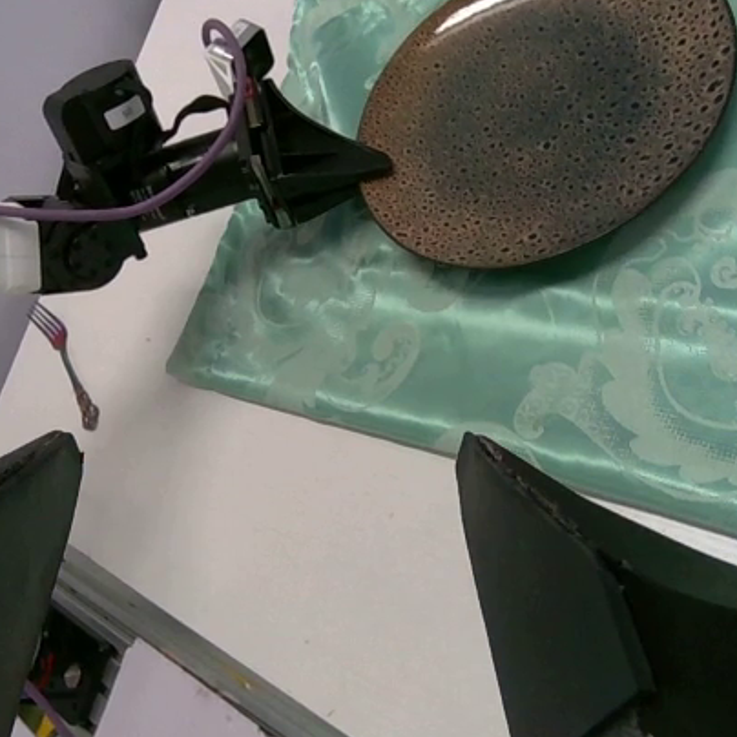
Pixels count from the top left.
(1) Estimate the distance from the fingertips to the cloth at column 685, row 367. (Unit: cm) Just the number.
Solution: 30.6
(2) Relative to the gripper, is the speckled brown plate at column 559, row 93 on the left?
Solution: no
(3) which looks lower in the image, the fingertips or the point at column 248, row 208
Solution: the fingertips
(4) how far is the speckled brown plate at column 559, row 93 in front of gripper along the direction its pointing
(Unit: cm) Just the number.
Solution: 35.4
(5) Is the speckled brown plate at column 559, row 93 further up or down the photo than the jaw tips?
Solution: up
